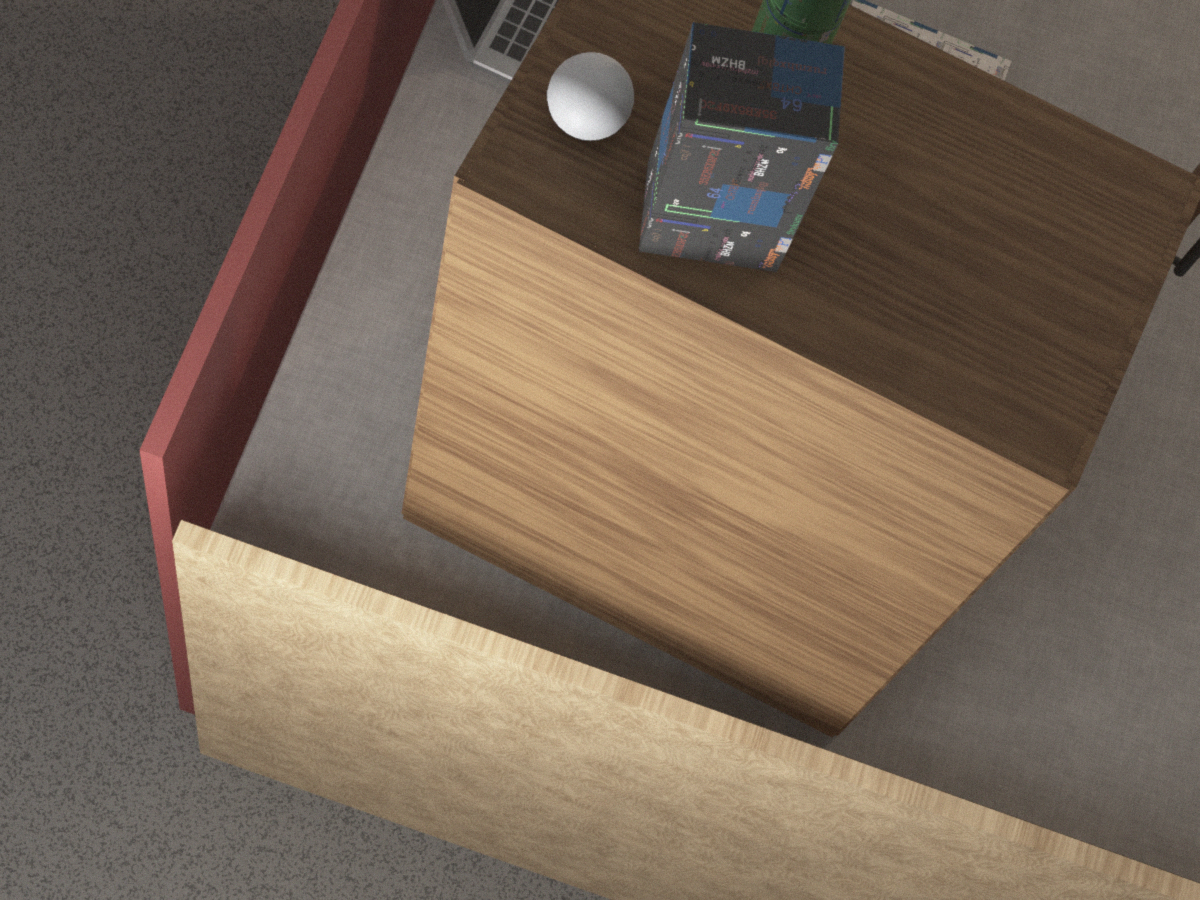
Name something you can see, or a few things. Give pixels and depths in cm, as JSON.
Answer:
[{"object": "ball", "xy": [590, 96], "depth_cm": 143.1}]

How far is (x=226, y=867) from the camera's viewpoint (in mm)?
2592

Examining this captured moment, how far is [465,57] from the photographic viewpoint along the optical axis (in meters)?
2.234

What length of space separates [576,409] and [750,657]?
386mm

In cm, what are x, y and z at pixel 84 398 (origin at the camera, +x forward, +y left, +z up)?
(277.6, 64.2, 6.4)

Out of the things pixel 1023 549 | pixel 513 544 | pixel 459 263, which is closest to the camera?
pixel 459 263

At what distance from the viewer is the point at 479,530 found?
1.997m

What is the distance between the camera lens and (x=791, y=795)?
2014 millimetres

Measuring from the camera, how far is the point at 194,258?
2865mm

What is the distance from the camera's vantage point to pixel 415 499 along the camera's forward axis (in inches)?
78.88

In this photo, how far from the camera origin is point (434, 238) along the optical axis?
2.171 m

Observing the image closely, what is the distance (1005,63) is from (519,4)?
509mm

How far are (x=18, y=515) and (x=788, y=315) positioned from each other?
1516 mm

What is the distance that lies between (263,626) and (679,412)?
0.626 metres

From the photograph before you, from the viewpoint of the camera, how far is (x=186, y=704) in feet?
8.589

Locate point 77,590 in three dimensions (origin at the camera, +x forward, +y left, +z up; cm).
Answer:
(268.7, 63.0, -16.9)

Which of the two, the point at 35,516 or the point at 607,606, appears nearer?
the point at 607,606

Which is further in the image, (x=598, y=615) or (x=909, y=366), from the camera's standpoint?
(x=598, y=615)
